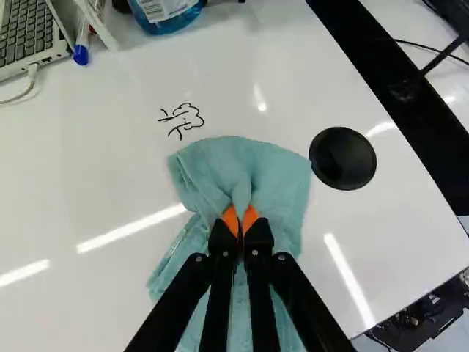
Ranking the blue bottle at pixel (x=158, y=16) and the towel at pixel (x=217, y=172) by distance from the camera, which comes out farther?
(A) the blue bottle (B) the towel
(A)
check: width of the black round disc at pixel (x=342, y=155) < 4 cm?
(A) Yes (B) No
(B)
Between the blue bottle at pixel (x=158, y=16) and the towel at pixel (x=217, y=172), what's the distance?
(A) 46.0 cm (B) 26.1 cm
(B)
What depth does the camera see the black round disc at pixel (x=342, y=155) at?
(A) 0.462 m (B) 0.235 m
(B)
